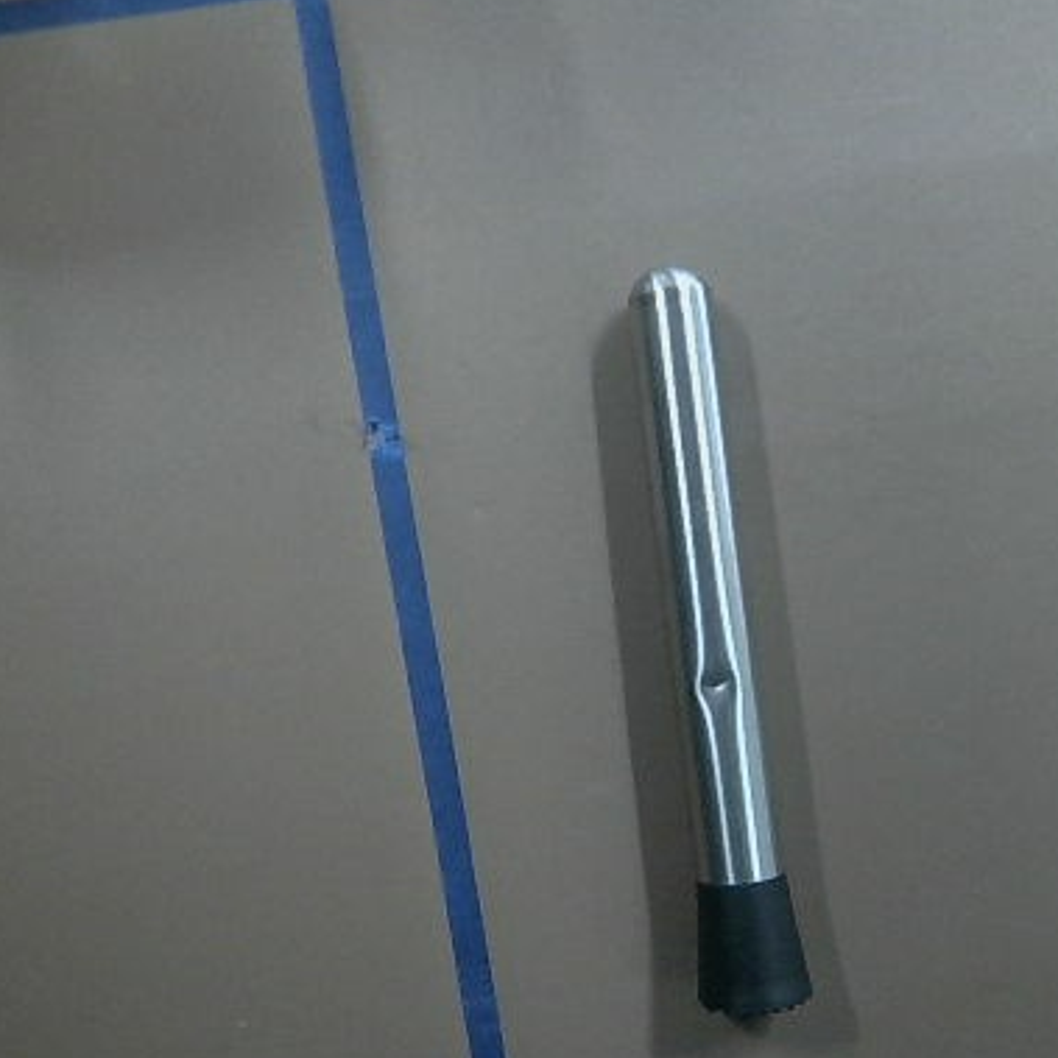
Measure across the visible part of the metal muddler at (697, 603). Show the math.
Physical size ≈ 20.8 cm
Endpoints: (650, 274), (758, 1017)
Size in the image = √((758 - 650)² + (1017 - 274)²) = 751 px
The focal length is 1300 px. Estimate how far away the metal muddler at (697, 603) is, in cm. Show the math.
Depth = focal length · physical size / size in the image = 1300 · 20.8 / 751 = 36.0 cm
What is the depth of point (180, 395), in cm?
37.1
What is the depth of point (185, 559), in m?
0.371
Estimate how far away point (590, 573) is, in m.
0.379
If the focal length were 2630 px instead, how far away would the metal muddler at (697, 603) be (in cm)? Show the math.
Depth = focal length · physical size / size in the image = 2630 · 20.8 / 751 = 72.8 cm
